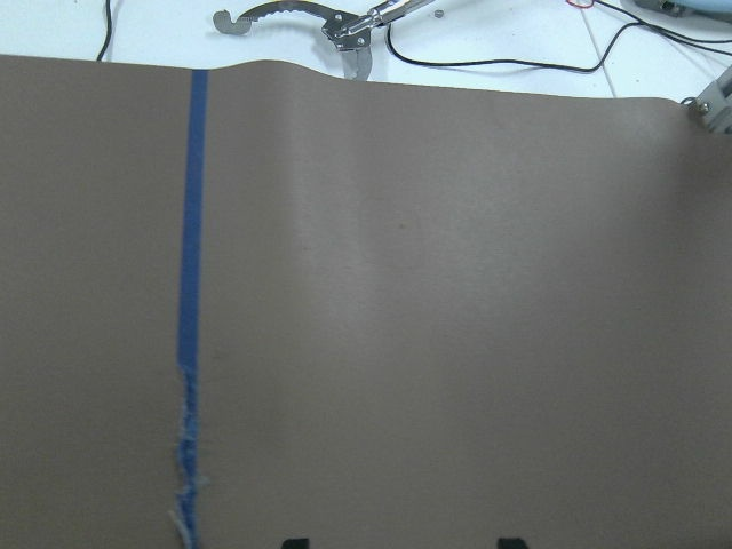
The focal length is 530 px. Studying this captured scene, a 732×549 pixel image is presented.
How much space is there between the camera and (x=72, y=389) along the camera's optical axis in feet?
0.816

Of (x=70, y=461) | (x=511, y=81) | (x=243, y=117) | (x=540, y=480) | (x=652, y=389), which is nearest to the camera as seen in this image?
(x=70, y=461)

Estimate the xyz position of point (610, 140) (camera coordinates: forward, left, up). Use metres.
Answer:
(0.380, -0.175, 0.098)

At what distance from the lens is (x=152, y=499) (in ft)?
0.769

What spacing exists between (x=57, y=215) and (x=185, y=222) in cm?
6.6

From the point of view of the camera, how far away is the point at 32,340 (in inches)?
10.05

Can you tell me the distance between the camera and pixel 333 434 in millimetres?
260

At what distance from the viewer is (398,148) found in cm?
34.5

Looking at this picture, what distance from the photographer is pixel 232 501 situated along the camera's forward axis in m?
0.240

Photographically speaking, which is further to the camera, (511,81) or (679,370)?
(511,81)

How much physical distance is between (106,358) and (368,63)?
0.369m

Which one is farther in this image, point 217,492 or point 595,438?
point 595,438

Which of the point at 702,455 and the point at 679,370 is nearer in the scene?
the point at 702,455

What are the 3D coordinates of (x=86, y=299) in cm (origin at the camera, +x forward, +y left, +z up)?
(26.8, 14.1, -1.1)

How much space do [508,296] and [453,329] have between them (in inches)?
1.64

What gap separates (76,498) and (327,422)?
0.114m

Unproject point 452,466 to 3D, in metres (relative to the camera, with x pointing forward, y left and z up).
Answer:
(0.262, -0.043, -0.094)

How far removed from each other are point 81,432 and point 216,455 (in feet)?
0.202

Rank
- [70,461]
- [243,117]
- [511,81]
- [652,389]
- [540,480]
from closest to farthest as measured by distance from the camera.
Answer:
[70,461] → [540,480] → [652,389] → [243,117] → [511,81]

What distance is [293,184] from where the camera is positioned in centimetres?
31.9

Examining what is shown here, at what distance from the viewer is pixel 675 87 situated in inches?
23.19

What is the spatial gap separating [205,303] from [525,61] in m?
0.455

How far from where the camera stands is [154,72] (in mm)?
339
